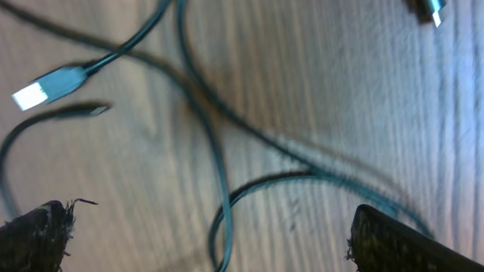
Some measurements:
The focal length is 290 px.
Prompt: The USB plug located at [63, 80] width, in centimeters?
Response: about 1.6 cm

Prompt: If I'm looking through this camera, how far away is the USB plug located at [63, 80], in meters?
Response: about 0.178 m

